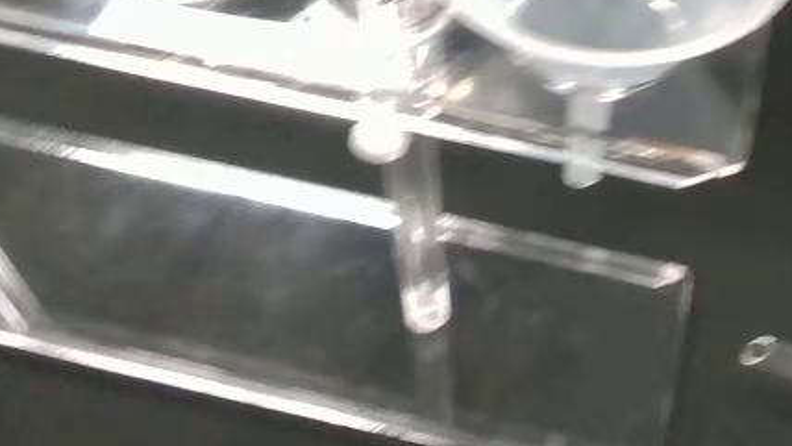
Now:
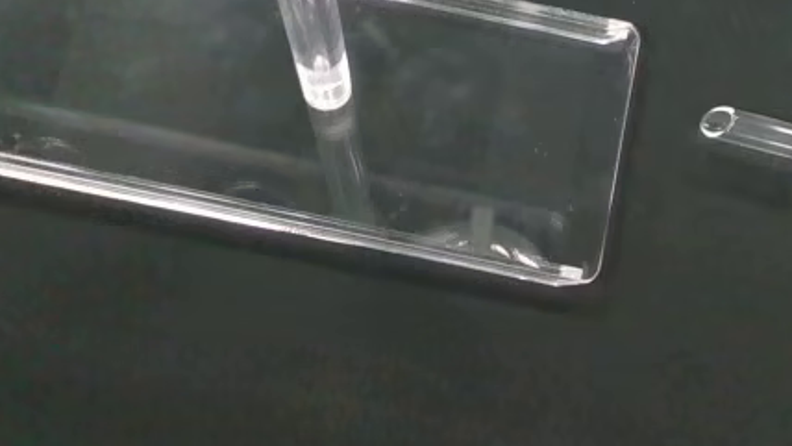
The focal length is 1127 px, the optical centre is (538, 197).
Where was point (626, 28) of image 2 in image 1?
[681, 271]
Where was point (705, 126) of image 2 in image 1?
[744, 356]
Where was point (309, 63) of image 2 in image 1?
[416, 287]
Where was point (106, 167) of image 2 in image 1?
[241, 375]
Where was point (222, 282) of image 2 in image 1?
out of view
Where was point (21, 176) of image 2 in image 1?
[166, 381]
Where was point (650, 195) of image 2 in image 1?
[699, 413]
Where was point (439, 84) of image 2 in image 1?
[519, 313]
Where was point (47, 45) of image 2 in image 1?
[203, 276]
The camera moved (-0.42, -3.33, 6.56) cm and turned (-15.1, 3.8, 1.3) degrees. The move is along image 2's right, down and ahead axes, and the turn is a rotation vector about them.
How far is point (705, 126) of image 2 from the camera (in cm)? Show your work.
Same point in image 1: (744, 356)
Lens distortion: small
Without the rotation = (744, 356) rotated by (15.1, -3.8, -1.3) degrees = (667, 53)
Shift in y = 53 - 126 = -73 px
Pixels from centre = 53 - 197 = -144 px
Depth = (focal length × move down - pixels from centre × move ahead) / shift = (1127 × (-3.33) - (-144) × 6.56) / (-73) = (-3752.91 - (-944.64)) / (-73) = -2808.27 / (-73) = 38.5 cm
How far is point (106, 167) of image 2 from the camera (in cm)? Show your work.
Same point in image 1: (241, 375)
Lens distortion: small
Without the rotation = (241, 375) rotated by (15.1, -3.8, -1.3) degrees = (163, 84)
Shift in y = 84 - 167 = -83 px
Pixels from centre = 84 - 197 = -113 px
Depth = (focal length × move down - pixels from centre × move ahead) / shift = (1127 × (-3.33) - (-113) × 6.56) / (-83) = (-3752.91 - (-741.28)) / (-83) = -3011.63 / (-83) = 36.3 cm
